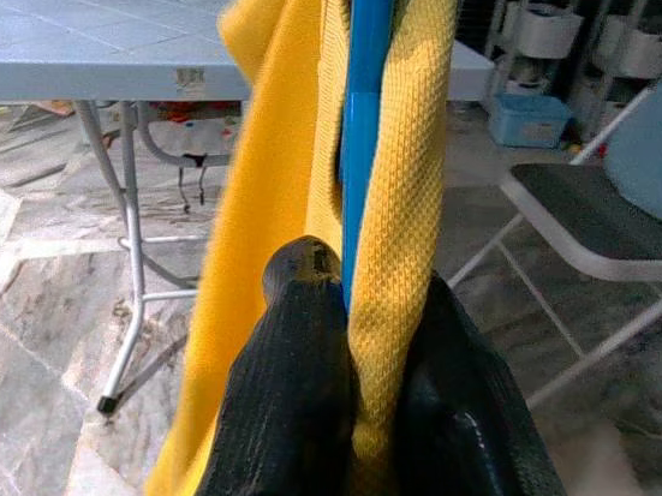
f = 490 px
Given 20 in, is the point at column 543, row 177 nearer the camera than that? no
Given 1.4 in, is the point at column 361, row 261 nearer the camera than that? no
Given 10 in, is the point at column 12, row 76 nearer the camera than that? no
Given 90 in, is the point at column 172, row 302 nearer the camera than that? yes
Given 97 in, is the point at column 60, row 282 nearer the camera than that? yes
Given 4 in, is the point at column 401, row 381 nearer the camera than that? yes
